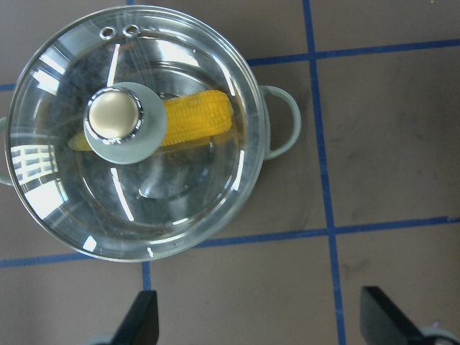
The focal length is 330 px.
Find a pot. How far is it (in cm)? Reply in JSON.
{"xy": [126, 197], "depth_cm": 38.2}
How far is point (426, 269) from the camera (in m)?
0.43
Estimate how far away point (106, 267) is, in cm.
43.2
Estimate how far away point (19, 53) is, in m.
0.45
